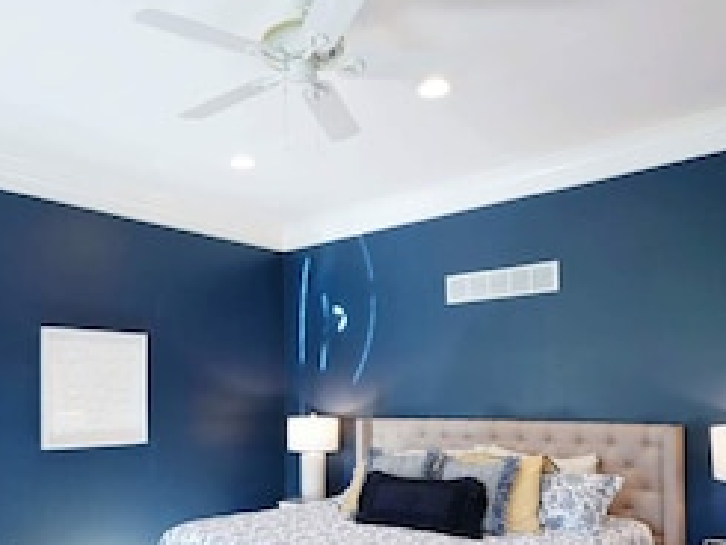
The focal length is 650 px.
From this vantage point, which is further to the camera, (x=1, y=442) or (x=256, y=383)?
(x=256, y=383)

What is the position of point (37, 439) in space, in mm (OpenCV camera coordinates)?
(-2100, 1081, 3782)

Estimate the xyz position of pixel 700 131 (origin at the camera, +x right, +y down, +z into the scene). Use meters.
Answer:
(1.76, -0.68, 3.97)

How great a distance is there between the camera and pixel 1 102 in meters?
3.21

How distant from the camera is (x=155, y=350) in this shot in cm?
460

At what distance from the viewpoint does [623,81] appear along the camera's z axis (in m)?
3.46

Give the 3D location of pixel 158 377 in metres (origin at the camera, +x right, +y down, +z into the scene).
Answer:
(-1.55, 0.81, 4.59)

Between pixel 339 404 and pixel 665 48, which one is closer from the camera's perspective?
pixel 665 48

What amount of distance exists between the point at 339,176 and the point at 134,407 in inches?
84.3

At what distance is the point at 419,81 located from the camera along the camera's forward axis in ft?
10.8

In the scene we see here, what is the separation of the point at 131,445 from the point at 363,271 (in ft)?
7.34

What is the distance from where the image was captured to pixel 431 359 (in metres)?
4.81

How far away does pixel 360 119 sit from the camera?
3.70 metres

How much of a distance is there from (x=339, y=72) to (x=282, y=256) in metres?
3.21

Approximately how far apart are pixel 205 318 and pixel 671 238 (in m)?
3.17

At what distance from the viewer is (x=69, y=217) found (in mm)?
4211

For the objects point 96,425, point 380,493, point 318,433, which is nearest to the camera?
point 380,493

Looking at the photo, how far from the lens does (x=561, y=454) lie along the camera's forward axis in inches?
159

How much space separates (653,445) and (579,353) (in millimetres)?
709

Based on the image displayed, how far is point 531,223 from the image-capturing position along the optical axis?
4.54 metres

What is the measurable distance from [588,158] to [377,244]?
5.28 feet

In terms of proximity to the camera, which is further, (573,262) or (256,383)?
(256,383)

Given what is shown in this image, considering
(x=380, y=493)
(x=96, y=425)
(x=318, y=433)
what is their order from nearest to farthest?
(x=380, y=493) < (x=96, y=425) < (x=318, y=433)
